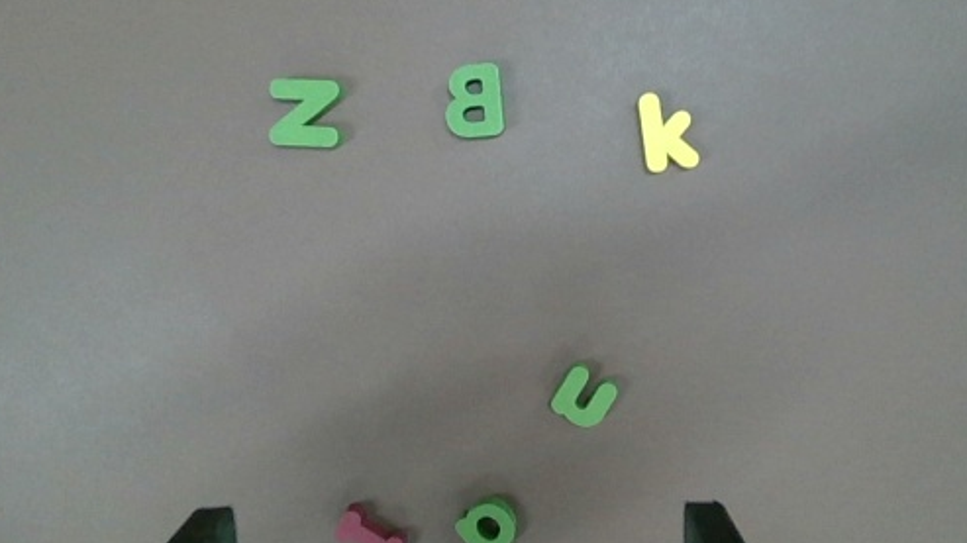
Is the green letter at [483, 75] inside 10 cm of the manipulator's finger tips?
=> no
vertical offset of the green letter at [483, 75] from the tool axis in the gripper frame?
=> up: 11.1 cm
